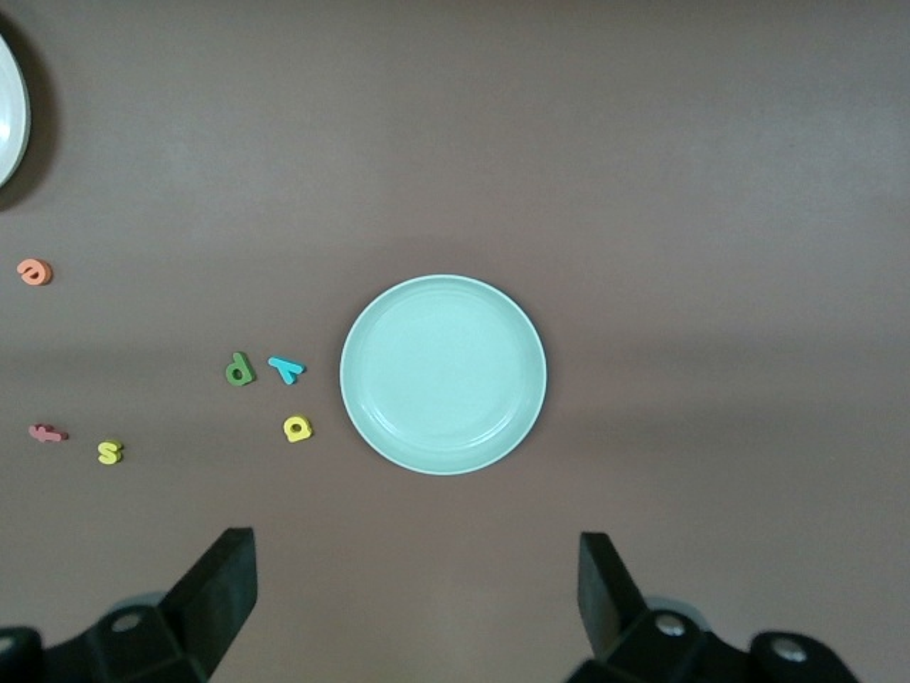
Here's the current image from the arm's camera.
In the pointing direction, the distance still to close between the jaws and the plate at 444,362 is 15.2 in.
